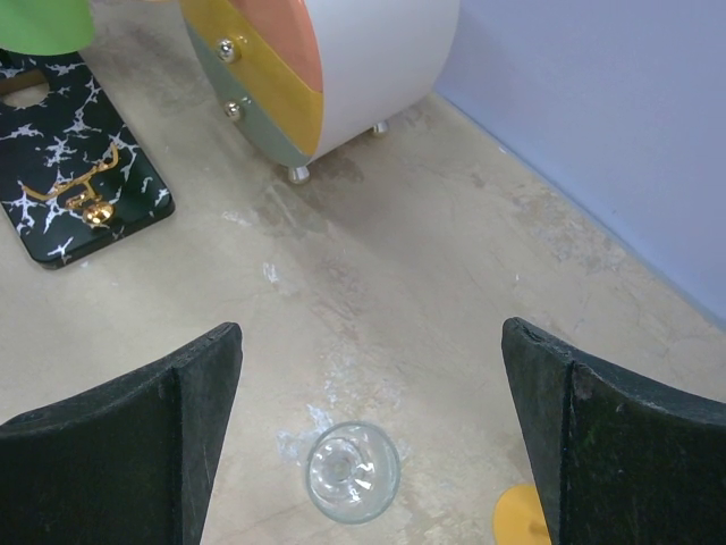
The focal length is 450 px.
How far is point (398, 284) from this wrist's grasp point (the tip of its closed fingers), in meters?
0.349

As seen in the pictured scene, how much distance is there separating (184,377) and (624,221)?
24.42 inches

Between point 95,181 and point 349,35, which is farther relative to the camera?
point 95,181

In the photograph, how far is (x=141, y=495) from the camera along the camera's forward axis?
8.6 centimetres

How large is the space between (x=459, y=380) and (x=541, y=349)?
0.370 meters

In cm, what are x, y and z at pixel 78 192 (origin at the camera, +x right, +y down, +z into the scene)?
(-29.5, -8.7, 44.5)

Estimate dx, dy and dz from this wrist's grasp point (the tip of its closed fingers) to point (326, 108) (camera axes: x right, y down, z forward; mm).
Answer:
(-36, -156, 217)

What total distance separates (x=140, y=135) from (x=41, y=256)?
17.4 cm

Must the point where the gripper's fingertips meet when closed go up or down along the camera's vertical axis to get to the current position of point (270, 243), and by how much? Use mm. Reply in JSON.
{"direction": "up", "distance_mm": 54}

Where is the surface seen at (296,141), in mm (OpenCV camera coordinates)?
(-70, -129, 420)

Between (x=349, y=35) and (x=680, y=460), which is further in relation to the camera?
(x=349, y=35)

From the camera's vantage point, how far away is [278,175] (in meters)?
0.520

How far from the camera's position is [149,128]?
0.510 metres

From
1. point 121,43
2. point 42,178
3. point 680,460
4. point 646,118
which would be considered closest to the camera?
point 680,460

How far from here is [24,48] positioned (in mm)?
341

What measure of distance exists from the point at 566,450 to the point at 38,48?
1.461ft

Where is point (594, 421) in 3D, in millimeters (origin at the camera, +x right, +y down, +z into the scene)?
(44, 28, 86)

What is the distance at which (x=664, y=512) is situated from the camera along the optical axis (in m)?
0.068

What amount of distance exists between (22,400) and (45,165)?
0.233m

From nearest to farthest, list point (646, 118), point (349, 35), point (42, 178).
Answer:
point (349, 35)
point (42, 178)
point (646, 118)

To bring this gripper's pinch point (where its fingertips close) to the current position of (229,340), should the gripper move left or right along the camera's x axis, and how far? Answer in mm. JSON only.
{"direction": "left", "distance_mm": 43}

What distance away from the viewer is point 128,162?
46.9 centimetres

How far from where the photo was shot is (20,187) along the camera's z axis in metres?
0.437

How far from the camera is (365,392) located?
1.465 feet

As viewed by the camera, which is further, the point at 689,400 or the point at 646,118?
the point at 646,118

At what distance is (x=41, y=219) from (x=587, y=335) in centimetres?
59.5

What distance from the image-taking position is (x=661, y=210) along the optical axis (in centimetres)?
54.1
